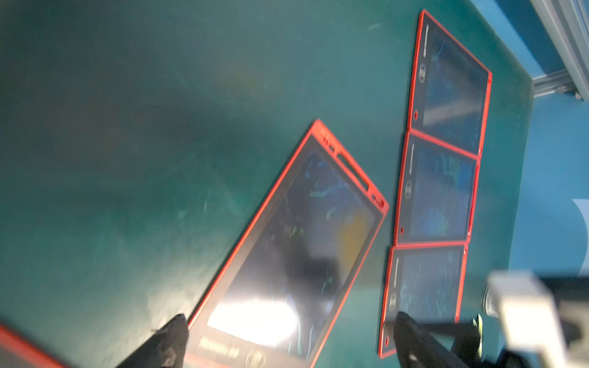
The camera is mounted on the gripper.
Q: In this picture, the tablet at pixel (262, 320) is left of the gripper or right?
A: left
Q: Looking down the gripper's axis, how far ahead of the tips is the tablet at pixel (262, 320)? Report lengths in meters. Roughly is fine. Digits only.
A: 0.06
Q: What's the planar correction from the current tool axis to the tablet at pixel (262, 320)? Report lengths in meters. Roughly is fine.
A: left by 0.03; down by 0.09
